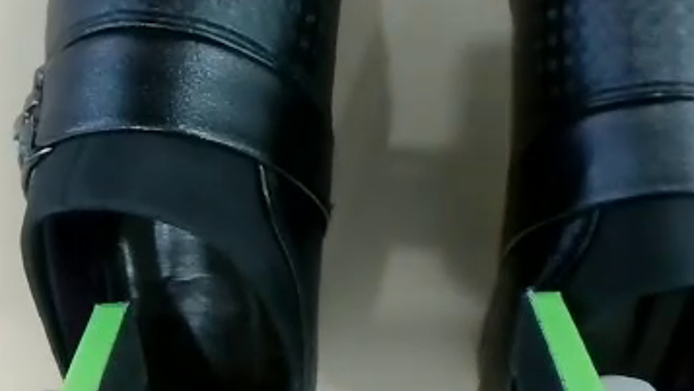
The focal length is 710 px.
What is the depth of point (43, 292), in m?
0.16
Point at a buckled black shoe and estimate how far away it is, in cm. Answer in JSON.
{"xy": [173, 137], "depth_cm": 13.9}
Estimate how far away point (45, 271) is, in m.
0.16
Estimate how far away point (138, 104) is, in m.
0.14
